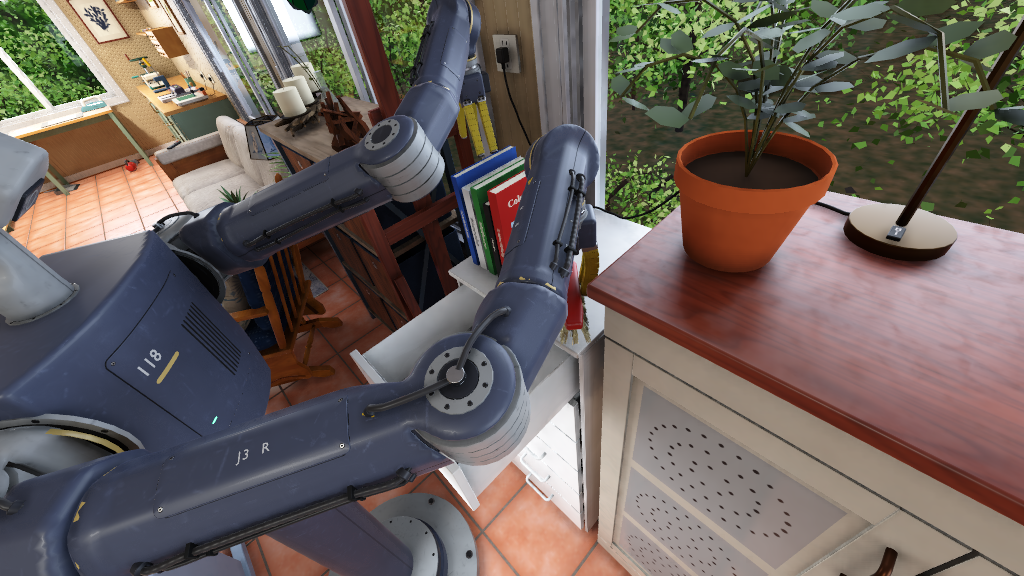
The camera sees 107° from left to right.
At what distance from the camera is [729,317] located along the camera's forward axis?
18.13 inches

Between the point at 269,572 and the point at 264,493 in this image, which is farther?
the point at 269,572

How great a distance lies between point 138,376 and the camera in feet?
1.491

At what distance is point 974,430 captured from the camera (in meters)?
0.333

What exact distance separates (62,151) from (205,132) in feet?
10.141

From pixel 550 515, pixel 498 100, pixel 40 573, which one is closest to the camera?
pixel 40 573

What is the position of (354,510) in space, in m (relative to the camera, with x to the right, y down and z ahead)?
(-0.395, 0.558, 0.960)

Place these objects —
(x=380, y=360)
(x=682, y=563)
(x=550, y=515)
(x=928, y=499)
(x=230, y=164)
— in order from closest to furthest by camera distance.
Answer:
(x=928, y=499), (x=380, y=360), (x=682, y=563), (x=550, y=515), (x=230, y=164)

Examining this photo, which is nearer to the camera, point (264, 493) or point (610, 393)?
point (264, 493)

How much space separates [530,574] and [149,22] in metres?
7.619

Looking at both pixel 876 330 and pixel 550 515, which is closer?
pixel 876 330

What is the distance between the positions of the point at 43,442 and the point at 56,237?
569.2 centimetres

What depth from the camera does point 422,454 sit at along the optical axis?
313 mm

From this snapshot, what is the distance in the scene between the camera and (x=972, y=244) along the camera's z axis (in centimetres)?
49.2

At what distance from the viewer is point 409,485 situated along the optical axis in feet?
5.247

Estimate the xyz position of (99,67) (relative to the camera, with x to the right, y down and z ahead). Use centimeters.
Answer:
(-546.0, -291.9, 506.7)

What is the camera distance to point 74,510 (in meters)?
0.305

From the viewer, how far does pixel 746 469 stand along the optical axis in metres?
0.545

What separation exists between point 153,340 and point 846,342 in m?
0.815

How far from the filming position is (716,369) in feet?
1.543

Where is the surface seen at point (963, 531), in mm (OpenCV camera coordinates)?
(419, 226, 356)

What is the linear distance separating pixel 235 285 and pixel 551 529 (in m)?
1.620

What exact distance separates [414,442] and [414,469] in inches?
1.12
